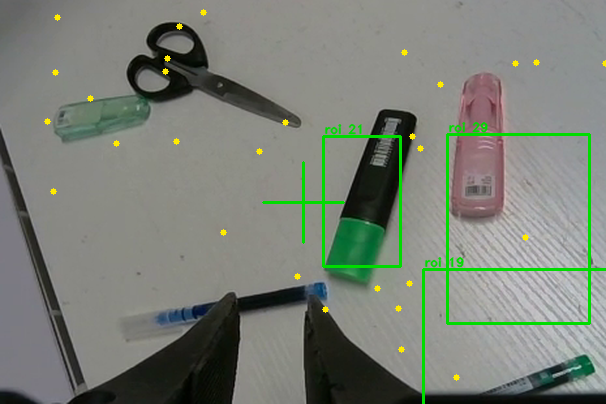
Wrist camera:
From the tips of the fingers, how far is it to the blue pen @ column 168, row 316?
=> 191 mm.
